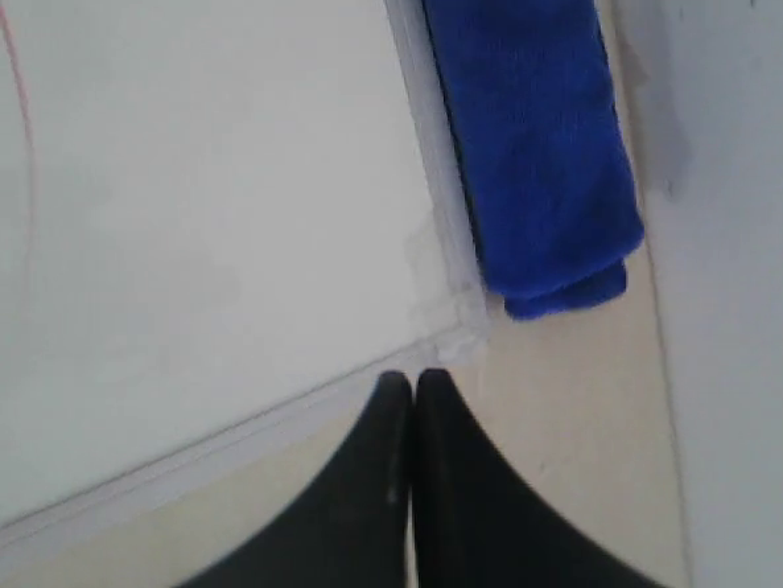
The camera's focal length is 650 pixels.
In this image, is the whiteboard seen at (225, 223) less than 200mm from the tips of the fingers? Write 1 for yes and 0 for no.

1

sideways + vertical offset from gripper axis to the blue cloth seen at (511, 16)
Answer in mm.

right: 35mm, then up: 66mm

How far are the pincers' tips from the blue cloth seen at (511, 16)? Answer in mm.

roughly 165mm

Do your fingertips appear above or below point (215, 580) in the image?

above

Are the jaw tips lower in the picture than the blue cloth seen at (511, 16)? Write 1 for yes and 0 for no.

1

